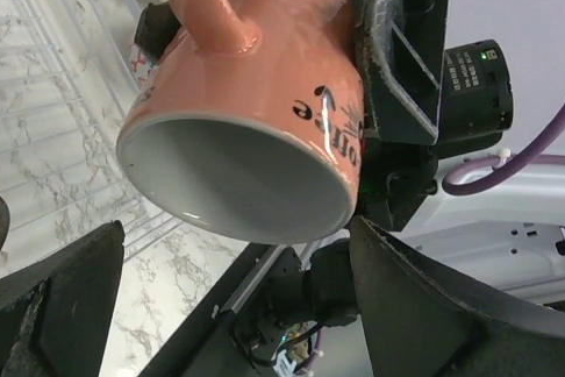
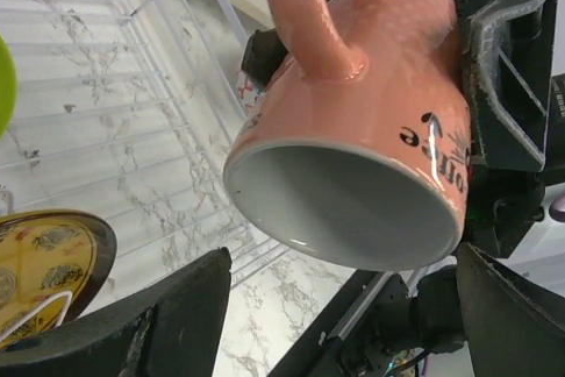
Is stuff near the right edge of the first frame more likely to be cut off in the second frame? yes
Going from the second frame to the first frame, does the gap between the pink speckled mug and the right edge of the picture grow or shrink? grow
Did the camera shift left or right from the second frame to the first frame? right
